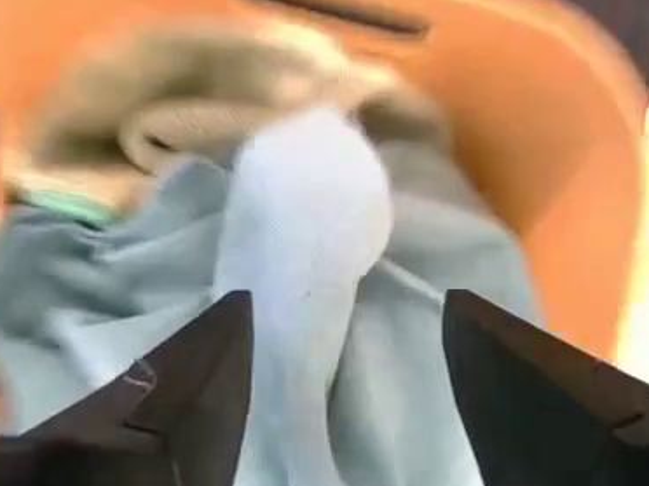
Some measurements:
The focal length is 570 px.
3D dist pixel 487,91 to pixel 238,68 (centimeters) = 7.3
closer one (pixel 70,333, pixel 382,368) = pixel 382,368
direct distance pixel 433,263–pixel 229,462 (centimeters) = 8.2
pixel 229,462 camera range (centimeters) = 8.3
